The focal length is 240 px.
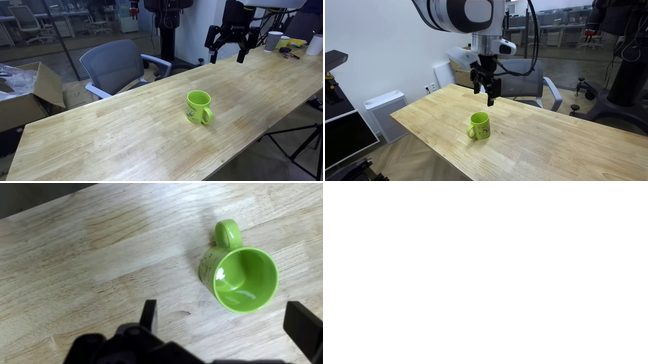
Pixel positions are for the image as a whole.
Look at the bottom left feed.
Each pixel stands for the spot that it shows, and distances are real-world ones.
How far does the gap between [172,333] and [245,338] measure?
5.12 inches

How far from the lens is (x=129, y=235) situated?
0.372 metres

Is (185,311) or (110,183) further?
(185,311)

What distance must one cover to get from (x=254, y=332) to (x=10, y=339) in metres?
0.408

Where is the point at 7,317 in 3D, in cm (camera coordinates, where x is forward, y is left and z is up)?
(39.0, 24.1, -7.0)

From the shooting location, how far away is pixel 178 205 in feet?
1.197

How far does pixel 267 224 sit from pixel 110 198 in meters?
0.248

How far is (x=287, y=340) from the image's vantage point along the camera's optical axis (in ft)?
1.354

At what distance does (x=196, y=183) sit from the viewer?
1.180ft

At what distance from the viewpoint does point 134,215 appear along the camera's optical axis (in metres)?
0.366

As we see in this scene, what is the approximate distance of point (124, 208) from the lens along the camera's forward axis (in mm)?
364

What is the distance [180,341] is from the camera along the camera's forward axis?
407 mm

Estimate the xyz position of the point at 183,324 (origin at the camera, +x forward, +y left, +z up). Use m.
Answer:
(0.402, -0.038, -0.088)

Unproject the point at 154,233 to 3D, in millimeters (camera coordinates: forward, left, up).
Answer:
(372, 11, 62)

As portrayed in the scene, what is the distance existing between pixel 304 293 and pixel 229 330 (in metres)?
0.144

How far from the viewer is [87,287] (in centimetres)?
38.5

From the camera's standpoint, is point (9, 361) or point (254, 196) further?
point (9, 361)

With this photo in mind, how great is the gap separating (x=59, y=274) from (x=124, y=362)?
303mm

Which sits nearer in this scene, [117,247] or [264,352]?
[117,247]

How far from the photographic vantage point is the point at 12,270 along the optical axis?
14.82 inches

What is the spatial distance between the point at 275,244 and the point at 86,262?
0.992ft
